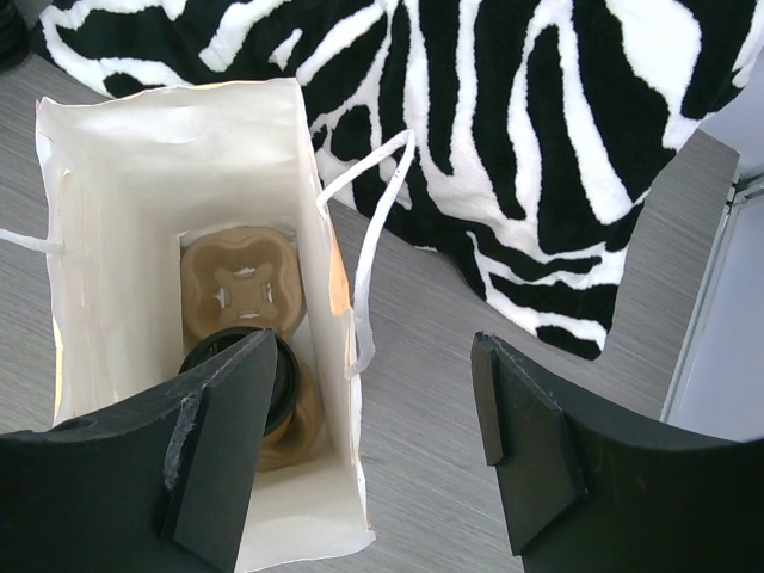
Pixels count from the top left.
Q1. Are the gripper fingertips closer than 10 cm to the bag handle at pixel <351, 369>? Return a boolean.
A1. True

